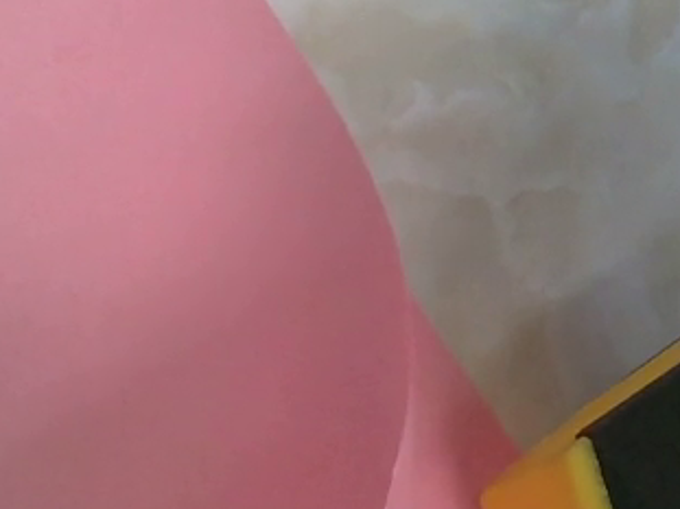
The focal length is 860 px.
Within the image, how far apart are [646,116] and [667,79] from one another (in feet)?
0.045

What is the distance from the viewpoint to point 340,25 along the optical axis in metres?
0.180

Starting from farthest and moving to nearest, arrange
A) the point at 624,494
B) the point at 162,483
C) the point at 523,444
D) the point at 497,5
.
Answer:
the point at 497,5
the point at 523,444
the point at 162,483
the point at 624,494

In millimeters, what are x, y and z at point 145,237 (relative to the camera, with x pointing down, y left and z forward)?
(-3, 34, 153)

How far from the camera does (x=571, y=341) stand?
0.609ft

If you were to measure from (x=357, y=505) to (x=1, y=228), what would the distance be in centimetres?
7.9

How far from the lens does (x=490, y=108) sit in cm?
19.1

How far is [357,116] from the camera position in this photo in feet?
0.579

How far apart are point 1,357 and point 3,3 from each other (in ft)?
0.201

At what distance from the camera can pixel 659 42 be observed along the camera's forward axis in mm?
217

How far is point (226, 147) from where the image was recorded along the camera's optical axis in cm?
16.3

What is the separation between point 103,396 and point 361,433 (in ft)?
0.158

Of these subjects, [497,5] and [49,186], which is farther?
[497,5]

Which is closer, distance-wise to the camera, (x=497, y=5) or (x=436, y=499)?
(x=436, y=499)

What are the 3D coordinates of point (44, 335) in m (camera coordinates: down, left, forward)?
(0.013, 0.049, 0.142)

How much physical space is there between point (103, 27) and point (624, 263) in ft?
0.399

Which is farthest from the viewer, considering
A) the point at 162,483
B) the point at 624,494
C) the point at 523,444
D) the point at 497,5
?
the point at 497,5

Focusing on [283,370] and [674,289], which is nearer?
[283,370]

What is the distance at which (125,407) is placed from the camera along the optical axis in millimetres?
145

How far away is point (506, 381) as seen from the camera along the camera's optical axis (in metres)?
0.177

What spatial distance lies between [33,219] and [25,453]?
0.039 metres

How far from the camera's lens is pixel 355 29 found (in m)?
0.181

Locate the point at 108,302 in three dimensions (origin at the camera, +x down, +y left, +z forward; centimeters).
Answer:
(0.8, 4.0, 14.8)
